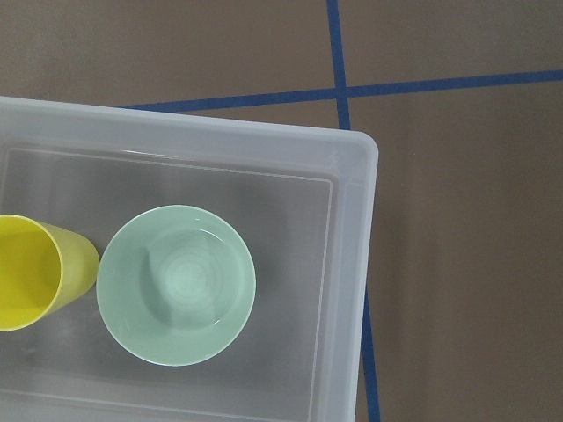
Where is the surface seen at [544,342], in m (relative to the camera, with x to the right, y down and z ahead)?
(0.224, 0.110, 0.348)

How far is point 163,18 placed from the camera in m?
0.37

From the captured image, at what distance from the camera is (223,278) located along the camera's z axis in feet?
1.16

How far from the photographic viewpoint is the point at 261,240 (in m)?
0.36

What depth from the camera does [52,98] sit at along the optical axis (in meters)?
0.37

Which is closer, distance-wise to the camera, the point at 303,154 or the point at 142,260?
the point at 303,154

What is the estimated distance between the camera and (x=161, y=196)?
362mm

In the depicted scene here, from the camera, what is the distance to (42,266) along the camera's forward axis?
1.130 ft

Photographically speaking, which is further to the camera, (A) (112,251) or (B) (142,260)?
(B) (142,260)

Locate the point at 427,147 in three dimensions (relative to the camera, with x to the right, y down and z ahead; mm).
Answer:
(128, -59, 362)

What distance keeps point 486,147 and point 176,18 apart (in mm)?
301

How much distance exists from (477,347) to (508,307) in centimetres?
4.4

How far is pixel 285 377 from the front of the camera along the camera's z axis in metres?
0.35

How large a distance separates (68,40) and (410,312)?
0.39 metres

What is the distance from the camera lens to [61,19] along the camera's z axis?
1.225 feet

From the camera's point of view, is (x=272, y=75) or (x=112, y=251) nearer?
(x=112, y=251)

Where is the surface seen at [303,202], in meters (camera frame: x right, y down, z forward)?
(0.018, -0.009, 0.359)

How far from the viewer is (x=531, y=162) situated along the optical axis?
1.183 feet

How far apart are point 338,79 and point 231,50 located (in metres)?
0.10

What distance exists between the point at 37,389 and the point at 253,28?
0.37 m

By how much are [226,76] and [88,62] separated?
0.414 ft
